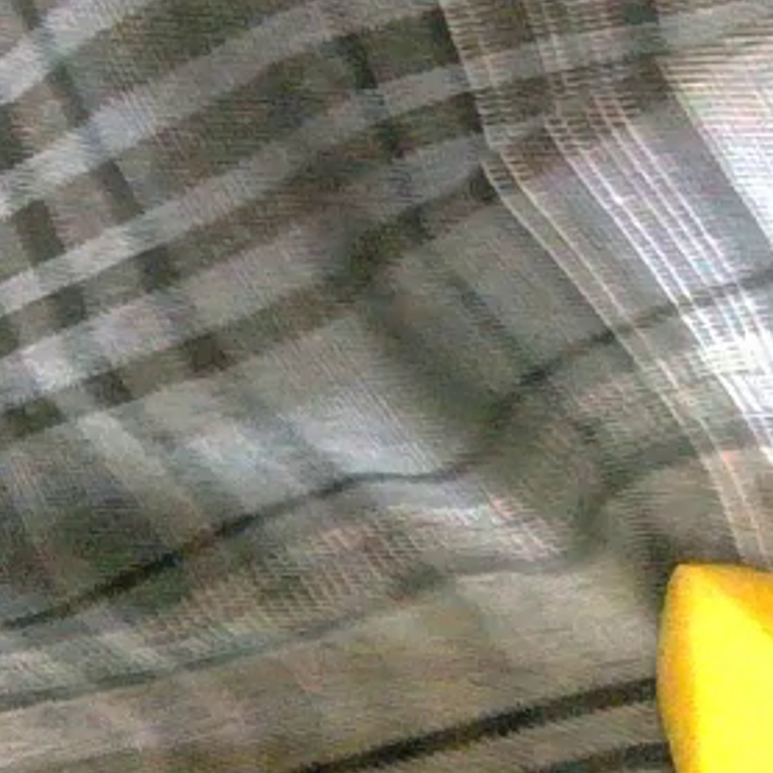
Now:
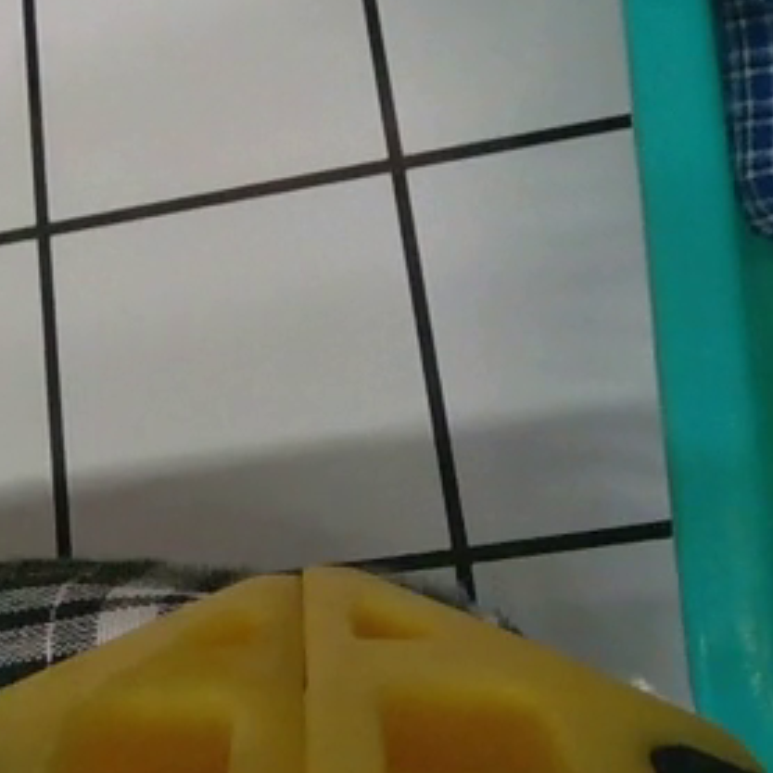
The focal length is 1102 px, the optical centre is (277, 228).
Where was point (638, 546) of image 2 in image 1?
out of view
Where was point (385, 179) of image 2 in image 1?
out of view
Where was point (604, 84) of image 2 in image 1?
out of view
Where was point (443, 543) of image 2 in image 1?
out of view
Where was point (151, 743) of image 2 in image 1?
on the gripper
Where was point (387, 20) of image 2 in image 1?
out of view
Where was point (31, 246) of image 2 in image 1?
out of view
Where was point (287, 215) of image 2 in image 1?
out of view
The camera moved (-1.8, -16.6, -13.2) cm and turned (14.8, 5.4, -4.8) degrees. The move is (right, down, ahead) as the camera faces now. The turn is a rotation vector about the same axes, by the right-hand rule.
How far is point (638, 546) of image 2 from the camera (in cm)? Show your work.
Match in image 1: out of view, so can't triangulate
Estimated depth ≈ 25.4 cm
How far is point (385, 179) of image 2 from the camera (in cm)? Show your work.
Match in image 1: out of view, so can't triangulate
Estimated depth ≈ 29.0 cm
